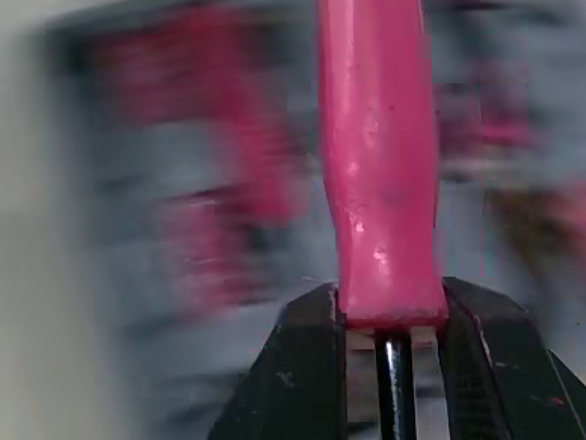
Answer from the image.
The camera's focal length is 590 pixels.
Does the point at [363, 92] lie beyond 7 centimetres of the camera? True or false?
True

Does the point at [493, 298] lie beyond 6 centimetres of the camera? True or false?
True

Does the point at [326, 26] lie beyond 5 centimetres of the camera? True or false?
True

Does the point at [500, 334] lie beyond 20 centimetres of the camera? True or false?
False

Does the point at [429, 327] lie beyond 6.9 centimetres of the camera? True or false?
True

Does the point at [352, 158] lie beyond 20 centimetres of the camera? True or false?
False

